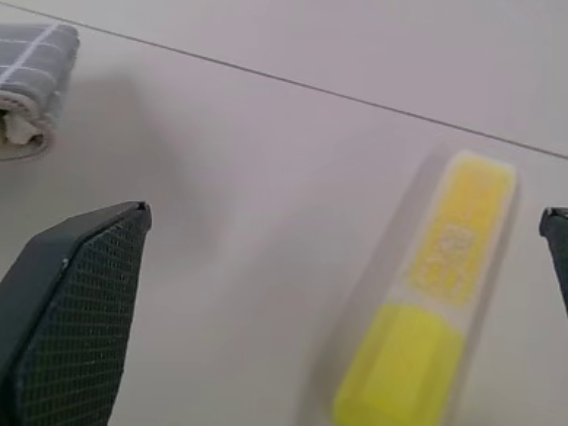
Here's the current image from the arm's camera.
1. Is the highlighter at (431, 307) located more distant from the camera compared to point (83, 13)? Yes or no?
no
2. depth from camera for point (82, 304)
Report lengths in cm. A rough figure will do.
7
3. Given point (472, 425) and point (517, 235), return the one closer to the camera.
point (472, 425)
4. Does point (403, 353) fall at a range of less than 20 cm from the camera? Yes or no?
yes
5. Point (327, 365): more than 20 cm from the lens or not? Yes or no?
no
